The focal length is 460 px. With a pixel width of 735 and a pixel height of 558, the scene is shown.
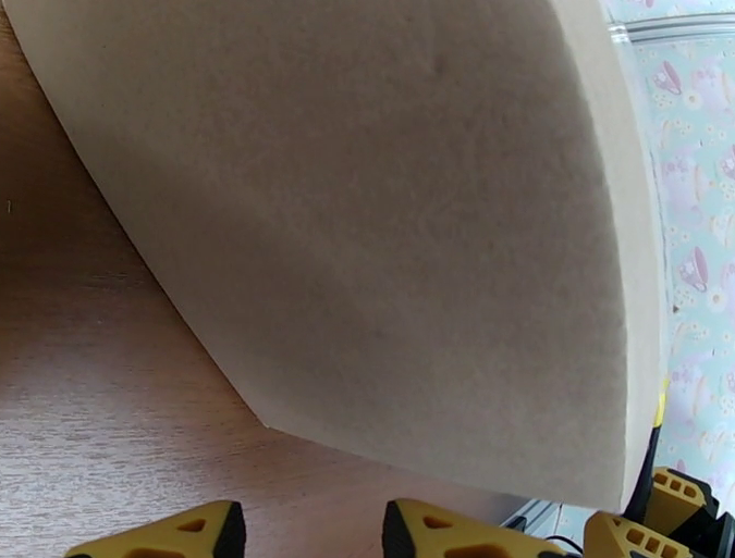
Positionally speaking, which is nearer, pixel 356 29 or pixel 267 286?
pixel 356 29

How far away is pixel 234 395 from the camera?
0.199m

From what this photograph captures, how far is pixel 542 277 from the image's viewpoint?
76mm

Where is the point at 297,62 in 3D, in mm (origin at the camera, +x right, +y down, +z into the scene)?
(-11, -37, 71)

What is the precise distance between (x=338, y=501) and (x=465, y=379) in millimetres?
184

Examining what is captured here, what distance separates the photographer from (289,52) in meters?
0.071

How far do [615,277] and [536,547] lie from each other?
0.156 feet

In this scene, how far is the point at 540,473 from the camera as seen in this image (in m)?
0.113

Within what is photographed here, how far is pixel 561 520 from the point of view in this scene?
630mm

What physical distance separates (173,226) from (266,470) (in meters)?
0.136

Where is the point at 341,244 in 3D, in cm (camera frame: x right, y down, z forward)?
(-0.6, -0.7, 9.7)

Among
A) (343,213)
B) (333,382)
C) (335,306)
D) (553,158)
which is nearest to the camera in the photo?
(553,158)

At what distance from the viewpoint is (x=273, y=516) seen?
0.697 ft

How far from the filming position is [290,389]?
162mm

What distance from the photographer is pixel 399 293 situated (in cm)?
9.7

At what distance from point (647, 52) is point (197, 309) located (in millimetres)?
834

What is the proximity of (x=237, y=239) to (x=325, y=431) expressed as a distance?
90 millimetres

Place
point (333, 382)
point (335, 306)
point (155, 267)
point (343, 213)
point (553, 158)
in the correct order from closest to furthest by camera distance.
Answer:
point (553, 158), point (343, 213), point (335, 306), point (333, 382), point (155, 267)

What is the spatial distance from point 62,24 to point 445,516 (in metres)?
0.160

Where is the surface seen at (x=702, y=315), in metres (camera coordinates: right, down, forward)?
(0.519, 0.052, 0.545)

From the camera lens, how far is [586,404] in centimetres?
8.9

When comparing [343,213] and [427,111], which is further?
[343,213]
